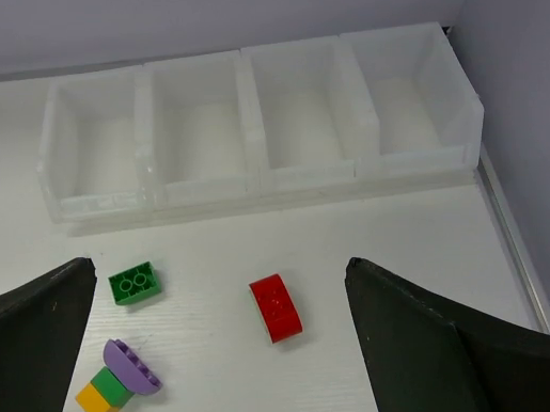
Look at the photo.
Which way across the photo must the white container tray at (283,124) be dragged so that it reaches the green brick at (106,381)? Answer right or left.
Answer: Left.
Picture-wise, does getting the white container tray at (283,124) to the green brick at (106,381) require moving it down or up?
Answer: Down.
Would a 9.9 inches gap between the fingers be too small for the white container tray at (283,124)?
Answer: No.
